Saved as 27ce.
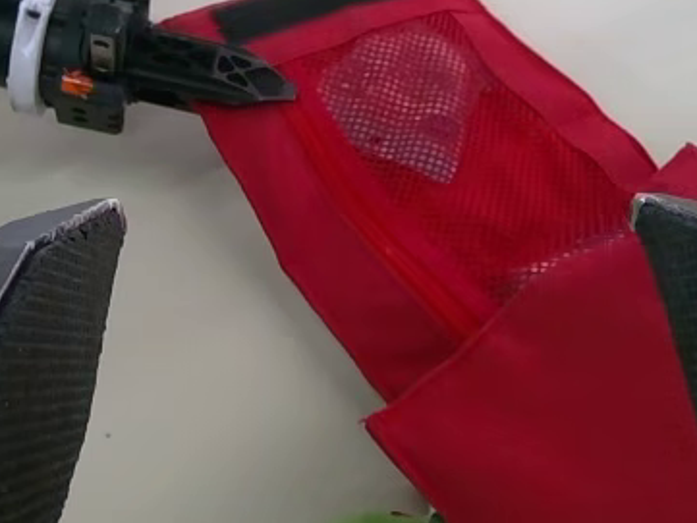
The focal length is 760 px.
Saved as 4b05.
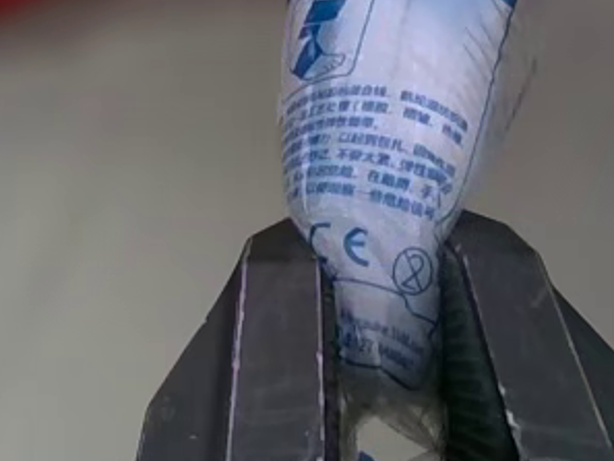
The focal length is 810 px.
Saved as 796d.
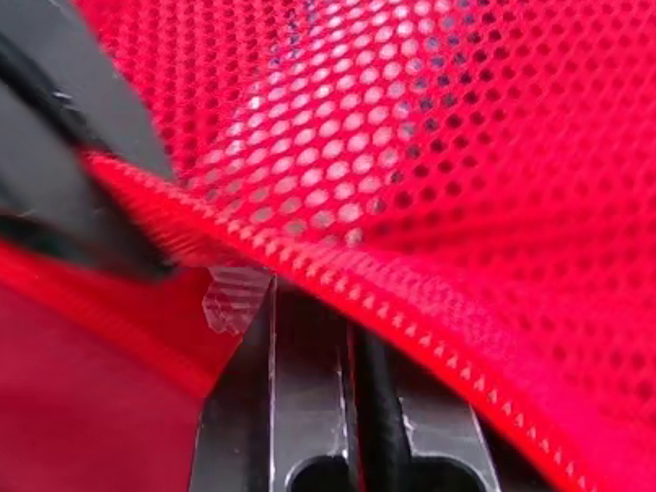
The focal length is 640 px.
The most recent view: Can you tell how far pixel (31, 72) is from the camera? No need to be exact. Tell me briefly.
Looks like 7 cm.
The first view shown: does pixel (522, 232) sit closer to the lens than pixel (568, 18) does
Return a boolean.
true
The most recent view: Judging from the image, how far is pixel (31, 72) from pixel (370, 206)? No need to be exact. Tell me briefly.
Best guess: 5 cm.
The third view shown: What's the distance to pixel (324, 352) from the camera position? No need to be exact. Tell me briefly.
Approximately 7 cm.
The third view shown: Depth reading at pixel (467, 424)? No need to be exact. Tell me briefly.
Roughly 6 cm from the viewpoint.
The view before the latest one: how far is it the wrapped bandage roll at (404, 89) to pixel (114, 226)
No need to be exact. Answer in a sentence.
The distance is about 9 cm.
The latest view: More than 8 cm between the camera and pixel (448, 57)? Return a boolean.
true
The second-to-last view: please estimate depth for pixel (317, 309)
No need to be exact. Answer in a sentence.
It's about 7 cm away.
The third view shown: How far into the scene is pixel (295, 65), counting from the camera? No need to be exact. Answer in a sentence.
That's 11 cm.
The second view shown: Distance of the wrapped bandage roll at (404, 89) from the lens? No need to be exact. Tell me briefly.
8 cm, roughly.
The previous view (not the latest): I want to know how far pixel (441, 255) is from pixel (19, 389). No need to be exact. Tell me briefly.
Straight line: 10 cm.
